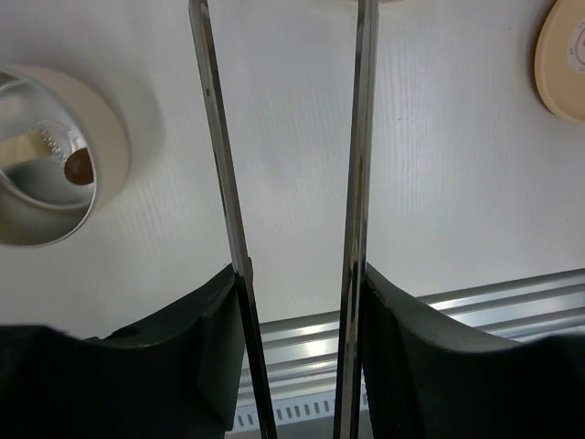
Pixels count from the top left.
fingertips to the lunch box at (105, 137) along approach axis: 11.4 cm
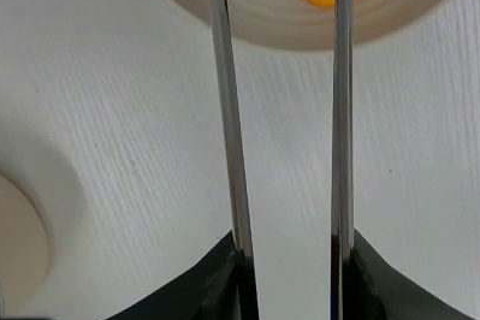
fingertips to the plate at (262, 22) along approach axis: 13.5 cm
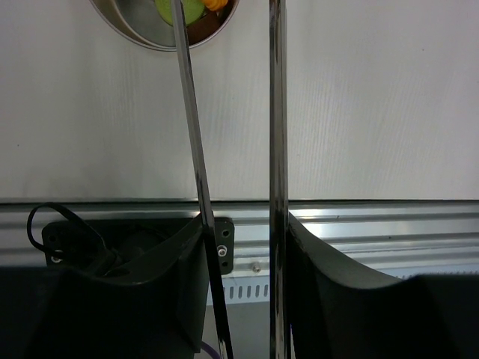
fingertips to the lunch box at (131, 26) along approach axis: 19.0 cm
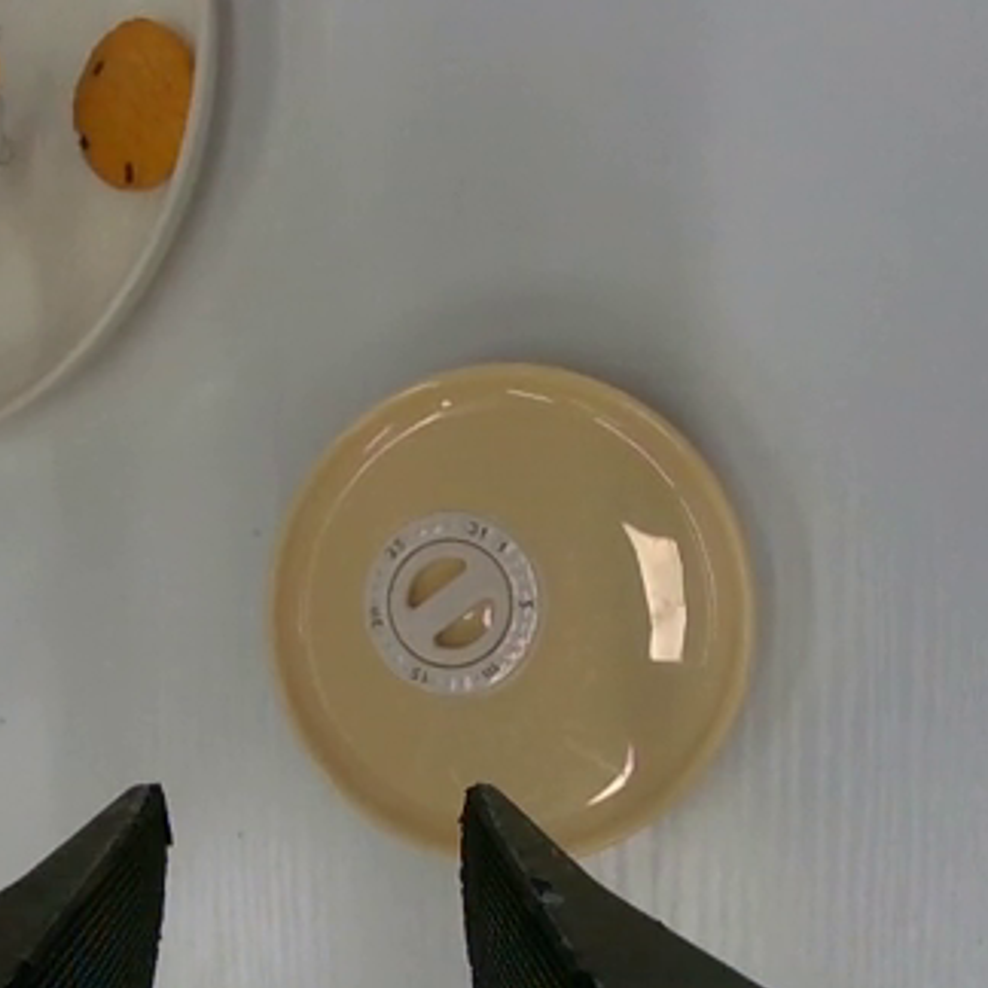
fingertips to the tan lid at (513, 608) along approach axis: 10.3 cm
